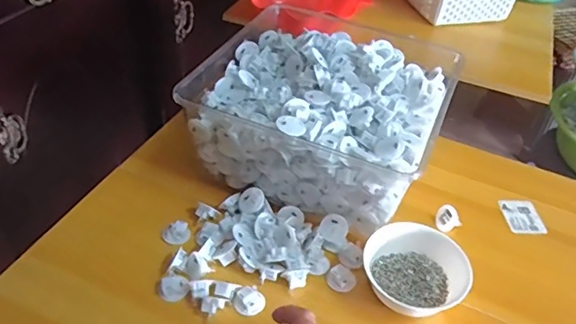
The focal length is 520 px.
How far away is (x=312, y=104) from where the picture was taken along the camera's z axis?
623 mm

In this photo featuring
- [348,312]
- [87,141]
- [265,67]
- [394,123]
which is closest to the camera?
[348,312]

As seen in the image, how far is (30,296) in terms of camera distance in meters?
0.56

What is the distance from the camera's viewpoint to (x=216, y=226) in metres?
0.63

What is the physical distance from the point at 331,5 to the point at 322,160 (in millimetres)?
491

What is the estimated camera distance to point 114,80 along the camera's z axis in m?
0.84

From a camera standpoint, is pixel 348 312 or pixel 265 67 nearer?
pixel 348 312

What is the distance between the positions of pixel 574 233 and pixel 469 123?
1112mm

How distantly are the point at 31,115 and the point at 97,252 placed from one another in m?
0.25

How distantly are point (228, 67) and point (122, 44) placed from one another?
23.8cm

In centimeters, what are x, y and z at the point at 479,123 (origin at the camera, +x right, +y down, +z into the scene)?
(65.5, -13.3, 178.7)

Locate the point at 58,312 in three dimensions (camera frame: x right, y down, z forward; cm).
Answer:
(-24.5, 16.1, 55.6)

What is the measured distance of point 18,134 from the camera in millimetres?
729

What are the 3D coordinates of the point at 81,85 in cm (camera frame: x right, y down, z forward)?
(-31.3, -11.6, 78.9)

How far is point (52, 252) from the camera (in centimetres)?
59.8

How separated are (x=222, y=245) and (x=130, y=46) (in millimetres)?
399

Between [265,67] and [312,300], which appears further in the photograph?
[265,67]

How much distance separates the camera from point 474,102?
1761mm

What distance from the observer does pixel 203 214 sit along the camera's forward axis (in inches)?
25.32

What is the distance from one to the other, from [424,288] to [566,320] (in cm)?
16.7

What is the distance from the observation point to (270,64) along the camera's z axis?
0.71m

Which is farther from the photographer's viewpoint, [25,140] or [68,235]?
[25,140]

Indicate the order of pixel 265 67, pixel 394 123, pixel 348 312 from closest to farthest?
pixel 348 312 → pixel 394 123 → pixel 265 67
